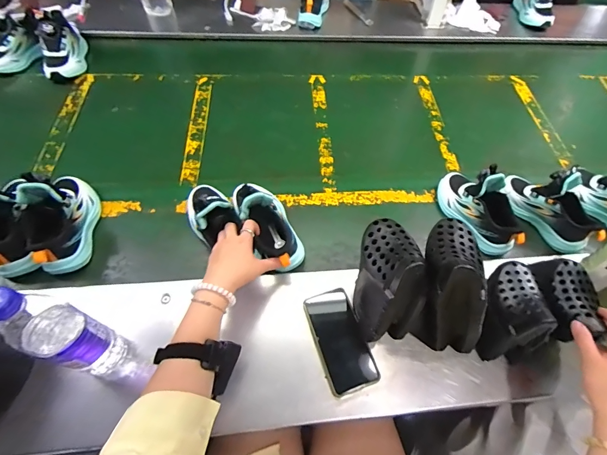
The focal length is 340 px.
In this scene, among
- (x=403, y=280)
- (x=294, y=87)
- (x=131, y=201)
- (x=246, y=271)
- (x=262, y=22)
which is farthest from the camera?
(x=262, y=22)

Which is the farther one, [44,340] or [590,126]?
[590,126]

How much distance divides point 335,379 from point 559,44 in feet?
4.167

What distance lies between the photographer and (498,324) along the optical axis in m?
0.491

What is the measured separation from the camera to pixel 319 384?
52.4cm

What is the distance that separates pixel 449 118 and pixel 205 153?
631 millimetres

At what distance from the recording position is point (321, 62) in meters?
1.127

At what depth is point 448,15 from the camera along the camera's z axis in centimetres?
109.5

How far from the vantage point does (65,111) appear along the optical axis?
2.871ft

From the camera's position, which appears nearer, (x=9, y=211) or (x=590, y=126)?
(x=9, y=211)

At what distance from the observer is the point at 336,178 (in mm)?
762

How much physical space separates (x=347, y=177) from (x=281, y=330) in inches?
14.47

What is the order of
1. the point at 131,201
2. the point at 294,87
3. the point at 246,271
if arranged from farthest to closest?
the point at 294,87 > the point at 131,201 > the point at 246,271

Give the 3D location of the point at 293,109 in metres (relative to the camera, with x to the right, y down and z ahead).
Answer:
(-0.022, -0.297, 0.872)

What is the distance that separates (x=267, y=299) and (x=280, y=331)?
8.0cm

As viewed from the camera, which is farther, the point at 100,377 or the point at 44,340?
the point at 100,377

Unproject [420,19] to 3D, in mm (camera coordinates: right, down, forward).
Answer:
(391, -692, 1110)

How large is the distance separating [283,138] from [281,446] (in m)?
0.631

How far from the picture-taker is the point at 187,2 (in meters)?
1.148

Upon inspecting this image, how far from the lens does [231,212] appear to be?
1.993 feet

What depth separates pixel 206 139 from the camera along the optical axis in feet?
2.712

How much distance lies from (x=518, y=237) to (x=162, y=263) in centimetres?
67.4

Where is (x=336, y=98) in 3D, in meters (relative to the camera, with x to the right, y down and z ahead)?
(0.093, -0.349, 0.921)
